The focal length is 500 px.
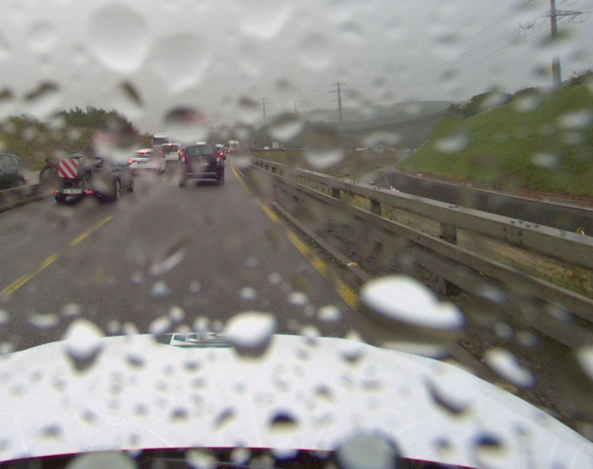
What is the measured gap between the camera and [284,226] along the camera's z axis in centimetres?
948

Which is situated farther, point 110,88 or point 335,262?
point 110,88

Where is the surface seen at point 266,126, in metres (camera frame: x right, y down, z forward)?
(-1.54, -5.11, 23.92)

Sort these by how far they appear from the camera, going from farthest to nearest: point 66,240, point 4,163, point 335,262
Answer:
point 4,163
point 66,240
point 335,262

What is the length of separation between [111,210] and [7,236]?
2604mm

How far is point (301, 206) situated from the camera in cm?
1190

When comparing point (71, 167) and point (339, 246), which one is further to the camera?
point (71, 167)

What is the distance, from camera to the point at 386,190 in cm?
646

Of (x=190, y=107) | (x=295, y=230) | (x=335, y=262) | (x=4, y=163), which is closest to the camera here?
(x=335, y=262)

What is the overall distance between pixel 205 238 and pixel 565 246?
565 centimetres

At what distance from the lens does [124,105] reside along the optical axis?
1198cm

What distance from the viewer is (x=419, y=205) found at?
548 centimetres

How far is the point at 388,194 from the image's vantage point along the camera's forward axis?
626 centimetres

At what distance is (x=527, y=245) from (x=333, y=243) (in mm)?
3774

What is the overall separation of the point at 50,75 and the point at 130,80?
6.70 ft

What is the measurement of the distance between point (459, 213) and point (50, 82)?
34.3 feet

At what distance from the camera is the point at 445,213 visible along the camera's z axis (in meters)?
4.96

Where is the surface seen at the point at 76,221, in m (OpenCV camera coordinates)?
(-4.65, -0.21, 9.97)

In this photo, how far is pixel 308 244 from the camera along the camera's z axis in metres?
7.87

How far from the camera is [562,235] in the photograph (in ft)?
12.0

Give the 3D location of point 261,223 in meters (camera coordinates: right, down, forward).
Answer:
(-0.75, -0.21, 9.84)

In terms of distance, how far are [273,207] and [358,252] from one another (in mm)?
5311

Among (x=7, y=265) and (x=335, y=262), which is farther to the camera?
(x=7, y=265)
